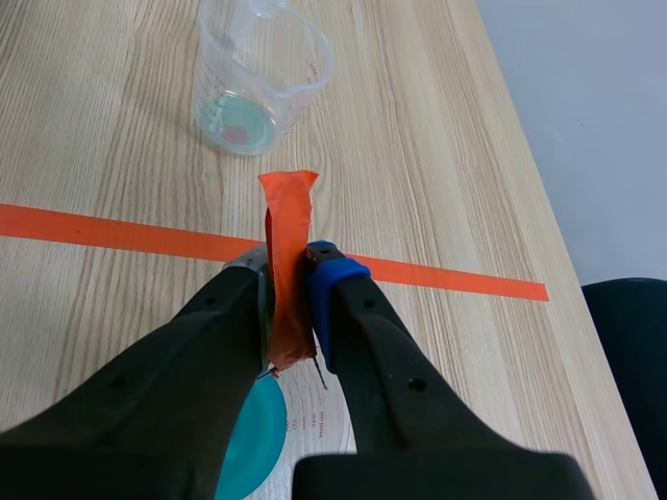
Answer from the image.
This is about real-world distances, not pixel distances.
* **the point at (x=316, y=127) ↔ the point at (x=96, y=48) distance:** 7.2 inches.
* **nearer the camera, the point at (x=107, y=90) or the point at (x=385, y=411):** The point at (x=385, y=411).
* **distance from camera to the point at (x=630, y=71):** 28.6 inches.
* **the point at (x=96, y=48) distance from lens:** 12.0 inches.
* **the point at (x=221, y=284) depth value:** 4.0 inches.
